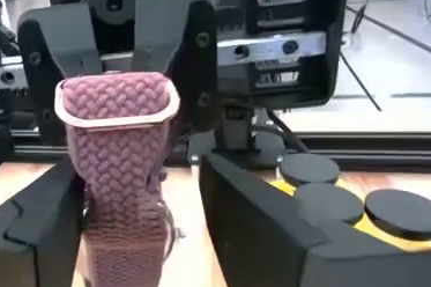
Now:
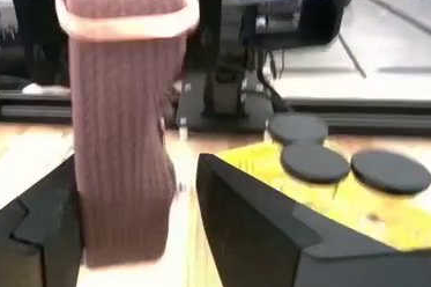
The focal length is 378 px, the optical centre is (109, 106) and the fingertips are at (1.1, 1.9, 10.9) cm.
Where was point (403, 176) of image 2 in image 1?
[420, 220]
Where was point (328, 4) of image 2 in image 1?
[323, 63]
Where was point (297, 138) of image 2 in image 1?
[309, 179]
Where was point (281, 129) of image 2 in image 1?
[292, 170]
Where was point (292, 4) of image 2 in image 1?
[289, 60]
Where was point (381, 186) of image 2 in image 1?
[398, 232]
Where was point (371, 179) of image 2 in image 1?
[387, 224]
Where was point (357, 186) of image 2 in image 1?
[372, 227]
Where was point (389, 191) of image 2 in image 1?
[406, 237]
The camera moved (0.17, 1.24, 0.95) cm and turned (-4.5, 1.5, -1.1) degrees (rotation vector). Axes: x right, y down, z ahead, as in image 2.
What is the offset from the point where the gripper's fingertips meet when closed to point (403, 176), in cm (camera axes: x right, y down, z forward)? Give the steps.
In image 1: (420, 220)
Lens distortion: small
With the camera's turn undone = (420, 220) rotated by (4.5, -1.5, 1.1) degrees = (396, 192)
Shift in y = 192 − 176 = 16 px
Pixels from centre = 192 − 106 = 86 px
Depth = (focal length × move down − pixels from centre × move ahead) ÷ shift = (378 × 1.24 − 86 × 0.95) ÷ 16 = (468.72 − 81.7) ÷ 16 = 387.02 ÷ 16 = 24.2 cm
Right of the camera ≈ 19.1 cm
Down from the camera ≈ 4.6 cm
Offset = (right, down, depth) − fingertips = (19.1, 4.6, 24.2) − (1.1, 1.9, 10.9) = (18.0, 2.7, 13.3) cm
Between the fingers? no
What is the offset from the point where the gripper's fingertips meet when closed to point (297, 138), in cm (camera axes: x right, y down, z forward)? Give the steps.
In image 1: (309, 179)
Lens distortion: small, but the shift is too small to rely on once the turn is undone
Depth by eye ≈ 30.1 cm
Right of the camera = (x − centre x) × depth ÷ focal length = (297 − 109) × 30.1 ÷ 378 = 15.0 cm
Down from the camera = (y − centre y) × depth ÷ focal length = (138 − 106) × 30.1 ÷ 378 = 2.5 cm
Offset = (right, down, depth) − fingertips = (15.0, 2.5, 30.1) − (1.1, 1.9, 10.9) = (13.9, 0.6, 19.2) cm
Between the fingers? no
